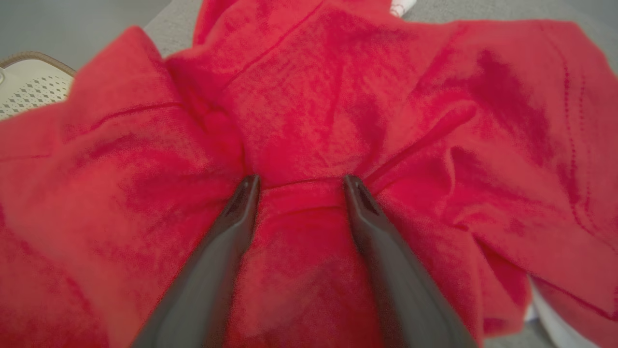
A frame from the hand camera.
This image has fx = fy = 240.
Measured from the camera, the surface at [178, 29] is 13.6 centimeters away.
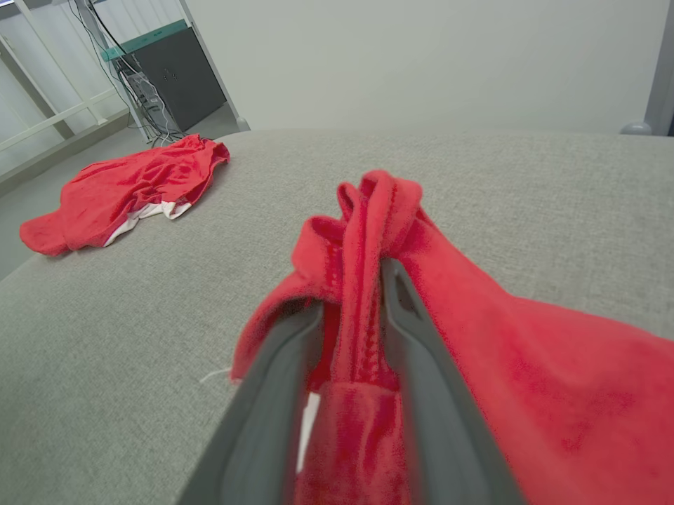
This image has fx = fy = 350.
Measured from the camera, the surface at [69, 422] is 20.6 centimeters away.
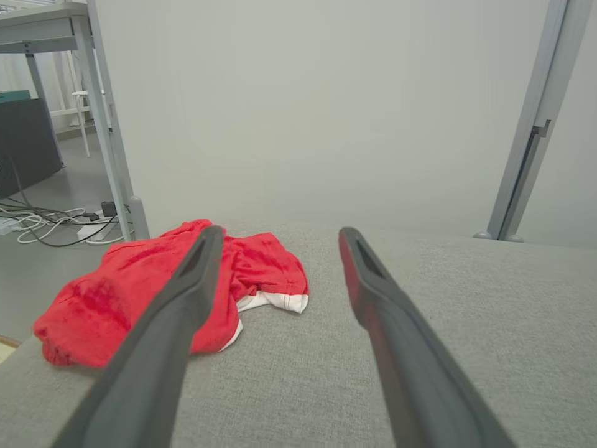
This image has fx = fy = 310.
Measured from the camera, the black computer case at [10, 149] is 148.5 centimeters away.
